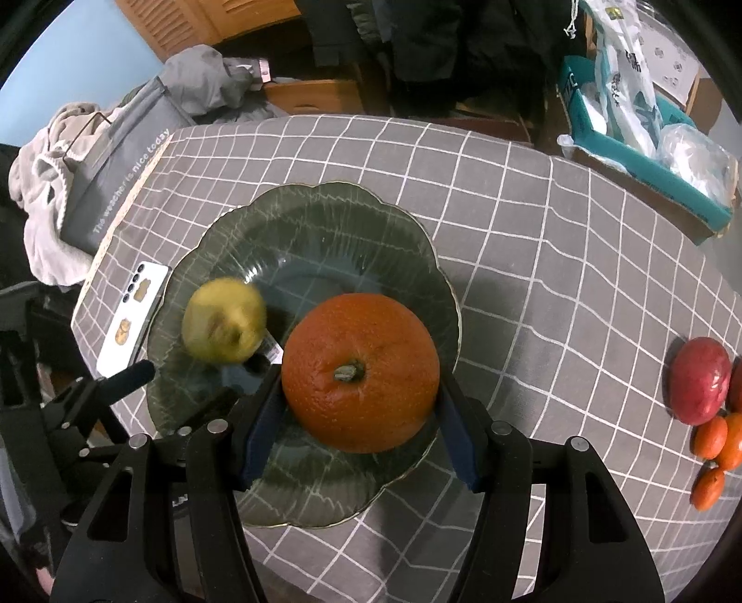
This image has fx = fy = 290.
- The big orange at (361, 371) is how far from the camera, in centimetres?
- That's 8.4 centimetres.
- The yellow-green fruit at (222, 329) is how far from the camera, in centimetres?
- That's 17.3 centimetres.
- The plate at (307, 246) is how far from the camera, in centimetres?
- That's 22.3 centimetres.
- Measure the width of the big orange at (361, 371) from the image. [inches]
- It's about 2.2 inches across.
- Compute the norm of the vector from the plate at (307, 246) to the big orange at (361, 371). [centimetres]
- Roughly 15.8 centimetres in a straight line.
